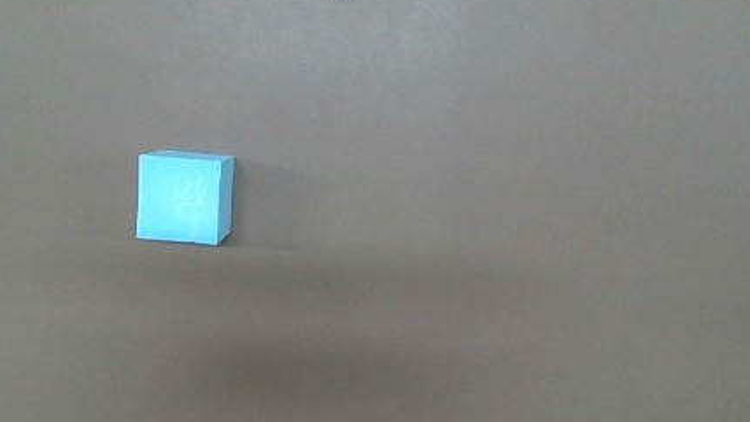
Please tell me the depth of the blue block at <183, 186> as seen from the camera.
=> I'd estimate 48.4 cm.
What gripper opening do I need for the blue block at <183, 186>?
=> Around 6.5 cm, I'd say.
